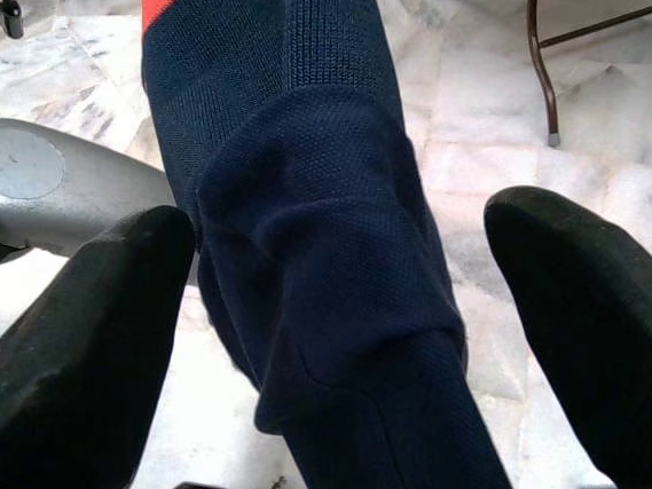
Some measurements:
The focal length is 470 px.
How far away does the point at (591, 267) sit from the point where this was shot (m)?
The point at (591, 267) is at a depth of 0.07 m.
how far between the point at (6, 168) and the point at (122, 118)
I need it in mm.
A string stretched from the point at (6, 168) to the point at (122, 118) would measure 930 mm.
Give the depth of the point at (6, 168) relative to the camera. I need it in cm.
The depth of the point at (6, 168) is 29 cm.
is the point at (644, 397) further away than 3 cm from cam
Yep
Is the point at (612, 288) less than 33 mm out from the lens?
Nope
